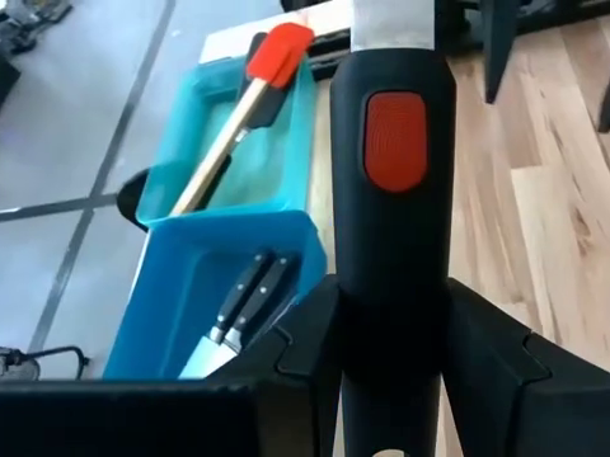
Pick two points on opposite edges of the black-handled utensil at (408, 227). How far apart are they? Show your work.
True size: about 2.5 cm
Edges: (334, 227), (449, 227)
Size in the image = 449 - 334 = 115 px
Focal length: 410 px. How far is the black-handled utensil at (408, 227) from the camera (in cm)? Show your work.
Depth = focal length * true size / size in the image = 410 * 2.5 / 115 = 8.9 cm
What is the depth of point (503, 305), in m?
0.37
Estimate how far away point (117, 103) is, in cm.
244.8
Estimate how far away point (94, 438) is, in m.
0.04
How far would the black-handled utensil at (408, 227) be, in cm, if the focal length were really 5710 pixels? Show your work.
Depth = focal length * true size / size in the image = 5710 * 2.5 / 115 = 124.1 cm
